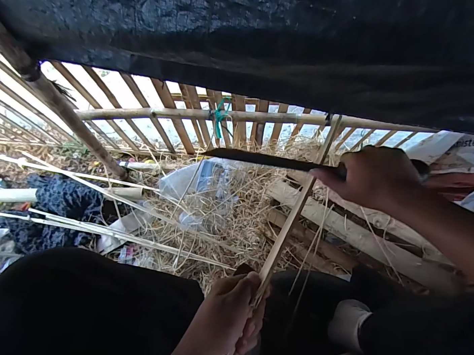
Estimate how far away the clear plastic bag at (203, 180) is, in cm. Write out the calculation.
Endpoints: (158, 181), (244, 177)
Actual size ≈ 39.7 cm
Size in pixels = √((244 − 158)² + (181 − 177)²) = 86 px
Focal length ≈ 260 px
Depth = focal length × actual size ÷ size in pixels = 260 × 39.7 ÷ 86 = 120.0 cm
